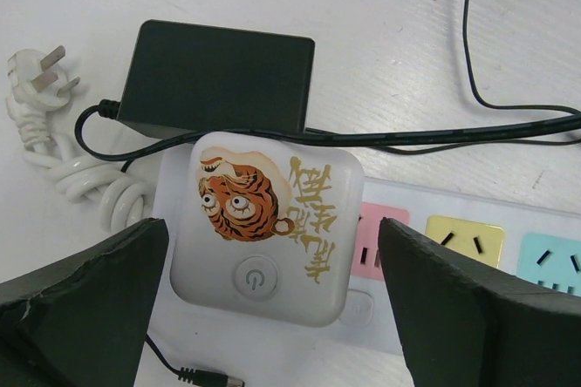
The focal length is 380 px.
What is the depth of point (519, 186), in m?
0.200
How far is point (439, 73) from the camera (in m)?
0.209
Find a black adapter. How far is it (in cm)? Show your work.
Pixel: (216, 78)
Edges: (127, 75), (307, 96)
Apparent size = sqrt((307 - 127)^2 + (96 - 75)^2) = 181 px
Physical size: about 7.2 cm
Distance = focal length * physical size / apparent size = 380 * 7.2 / 181 = 15.1 cm
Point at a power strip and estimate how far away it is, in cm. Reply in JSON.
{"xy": [570, 252], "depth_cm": 17.0}
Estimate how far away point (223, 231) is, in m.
0.120
